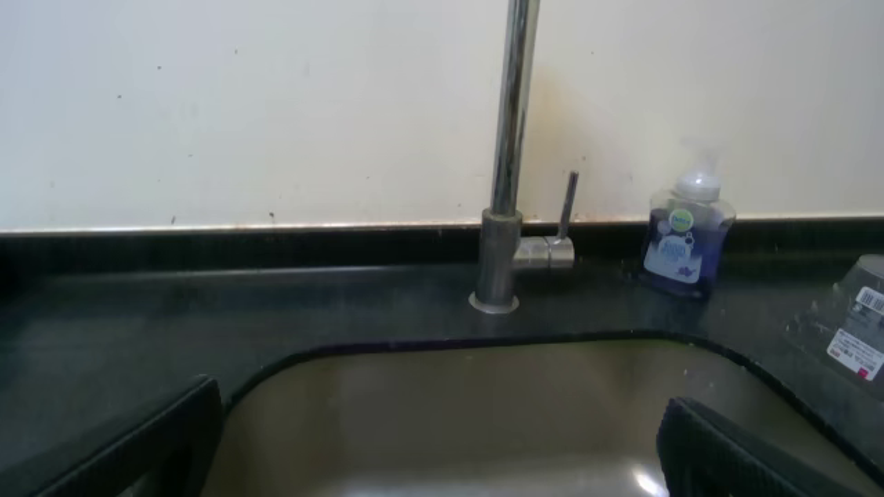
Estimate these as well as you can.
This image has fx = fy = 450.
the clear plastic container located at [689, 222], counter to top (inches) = 4
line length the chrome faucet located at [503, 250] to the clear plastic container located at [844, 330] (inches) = 11
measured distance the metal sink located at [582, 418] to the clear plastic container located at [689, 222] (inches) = 9
